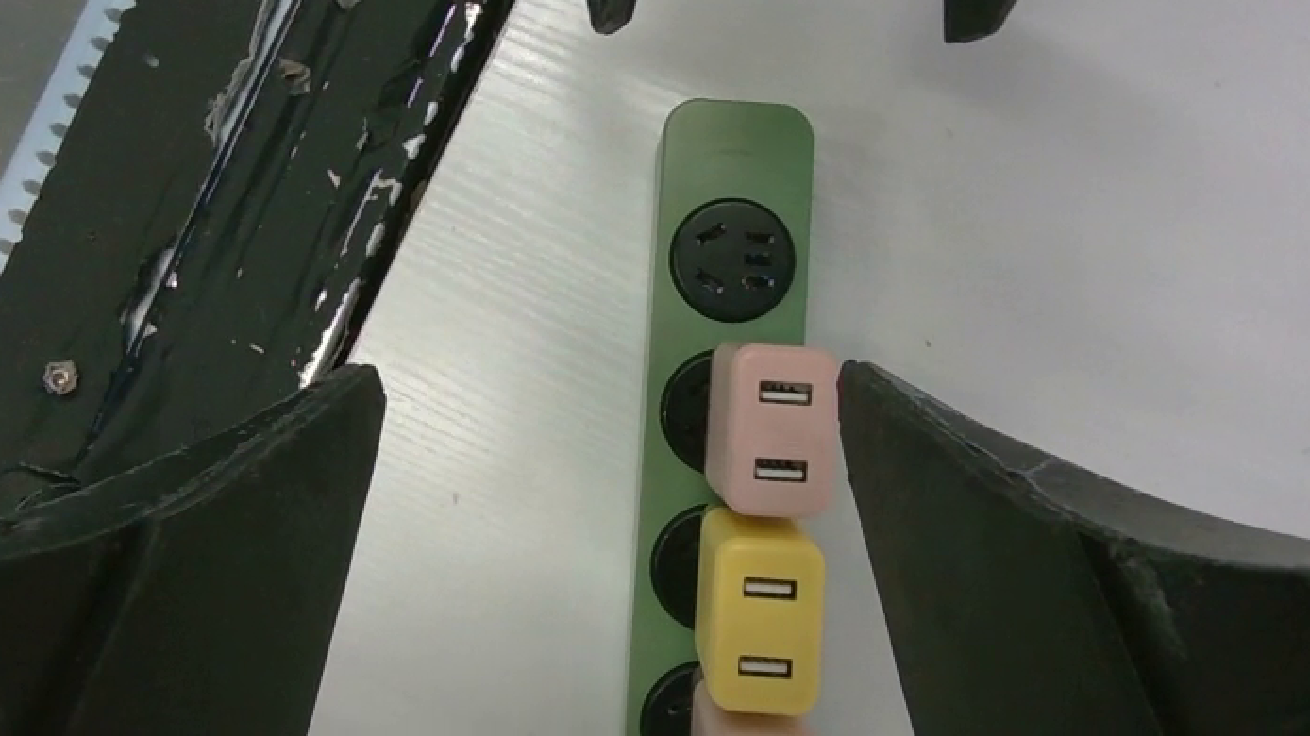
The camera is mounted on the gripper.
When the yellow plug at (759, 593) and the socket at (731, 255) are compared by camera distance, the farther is the socket.
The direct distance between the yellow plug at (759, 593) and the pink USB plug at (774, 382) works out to 4.9 centimetres.
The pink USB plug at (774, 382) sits 19.3 centimetres from the camera.
